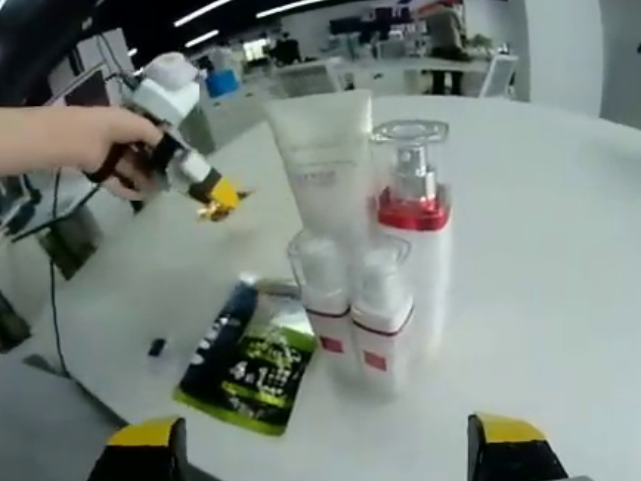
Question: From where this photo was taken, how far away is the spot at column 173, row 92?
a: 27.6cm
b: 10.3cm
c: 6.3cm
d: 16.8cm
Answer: a

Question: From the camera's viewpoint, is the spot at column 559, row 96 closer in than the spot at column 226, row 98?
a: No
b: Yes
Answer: b

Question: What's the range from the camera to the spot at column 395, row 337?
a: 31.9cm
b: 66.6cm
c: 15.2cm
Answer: c

